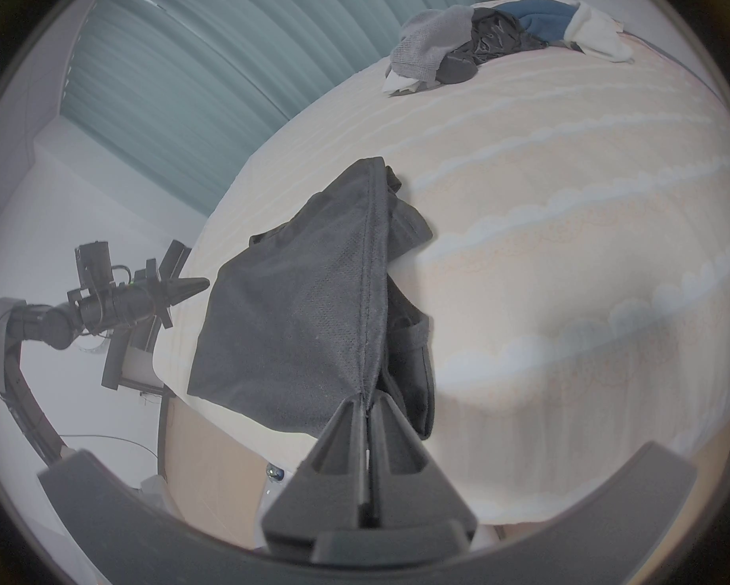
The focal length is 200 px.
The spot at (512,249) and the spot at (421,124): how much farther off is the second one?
4 inches
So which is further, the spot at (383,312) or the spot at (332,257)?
the spot at (332,257)
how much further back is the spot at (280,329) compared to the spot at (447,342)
2 inches
